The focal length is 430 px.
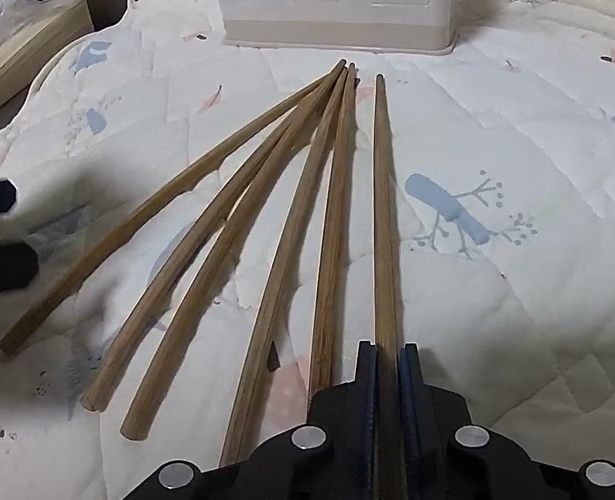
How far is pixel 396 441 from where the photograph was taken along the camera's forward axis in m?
0.107

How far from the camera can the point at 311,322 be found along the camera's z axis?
0.143 m

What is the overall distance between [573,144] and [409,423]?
18.1cm

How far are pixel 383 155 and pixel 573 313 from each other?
0.358 ft

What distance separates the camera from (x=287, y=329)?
143 millimetres

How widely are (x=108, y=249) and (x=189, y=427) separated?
9.8cm

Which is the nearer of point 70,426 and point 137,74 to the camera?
point 70,426

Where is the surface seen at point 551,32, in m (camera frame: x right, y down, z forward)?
(0.192, -0.182, 0.273)

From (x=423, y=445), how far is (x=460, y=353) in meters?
0.056

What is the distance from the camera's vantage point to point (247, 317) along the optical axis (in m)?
0.148

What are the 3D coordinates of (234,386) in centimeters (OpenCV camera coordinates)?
(-2.4, 4.3, 13.0)

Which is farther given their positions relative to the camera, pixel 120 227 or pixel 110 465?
pixel 120 227

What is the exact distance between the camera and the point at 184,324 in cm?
14.6

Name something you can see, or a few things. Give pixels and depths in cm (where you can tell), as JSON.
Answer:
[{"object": "quilted mat", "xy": [591, 194], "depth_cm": 16.1}, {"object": "wooden box", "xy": [24, 49]}]

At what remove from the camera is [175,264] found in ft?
0.543

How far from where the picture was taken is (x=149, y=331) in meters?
0.149

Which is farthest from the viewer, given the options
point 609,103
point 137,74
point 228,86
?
point 137,74

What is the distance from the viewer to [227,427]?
0.121m
